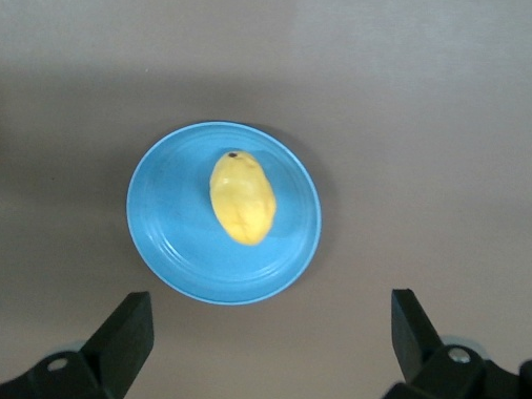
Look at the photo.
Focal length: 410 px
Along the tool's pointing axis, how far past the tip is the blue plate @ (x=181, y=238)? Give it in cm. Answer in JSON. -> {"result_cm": 26.6}
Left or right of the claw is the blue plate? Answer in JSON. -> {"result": "left"}
